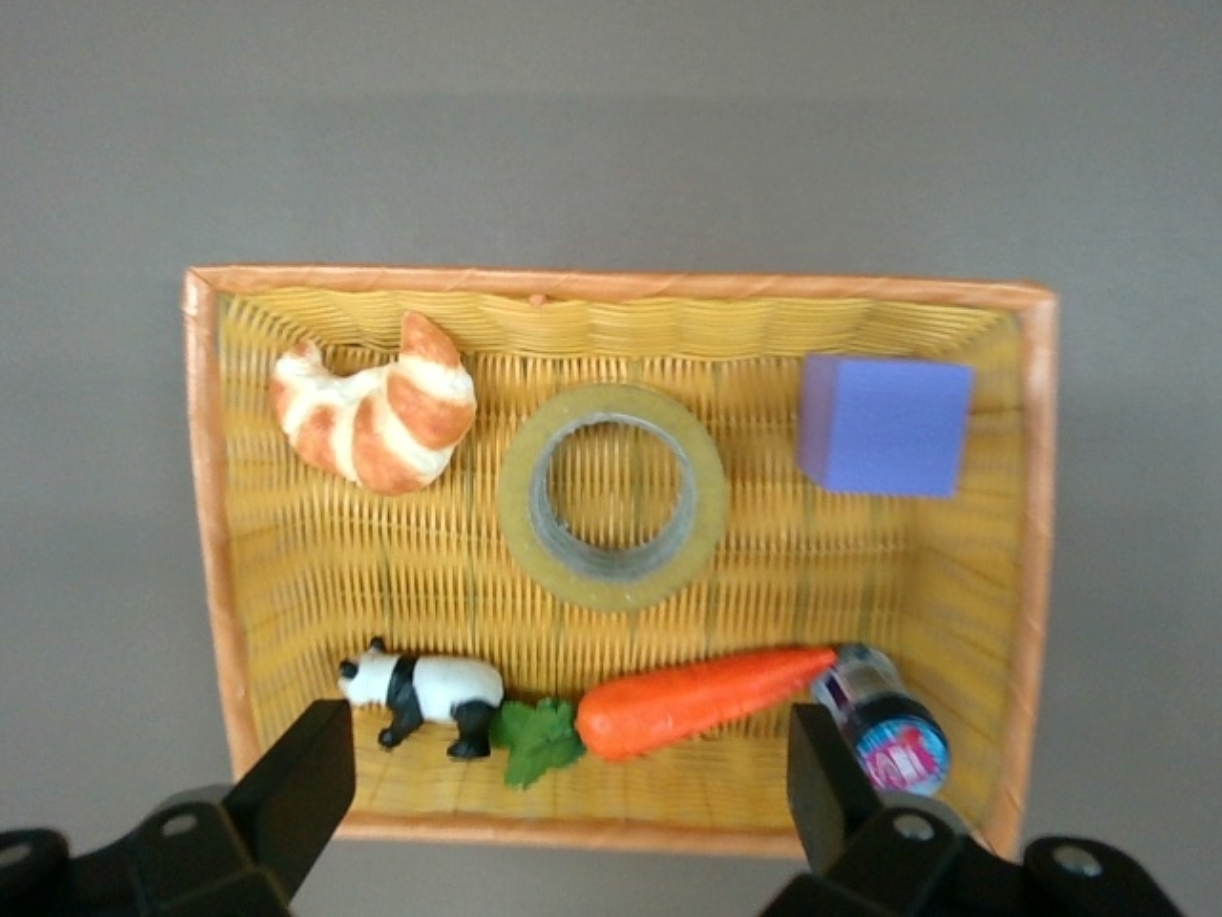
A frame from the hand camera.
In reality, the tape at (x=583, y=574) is eleven centimetres wide.
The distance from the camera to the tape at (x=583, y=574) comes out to thirty-six centimetres.
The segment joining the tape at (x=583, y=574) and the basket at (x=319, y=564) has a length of fifteen centimetres.
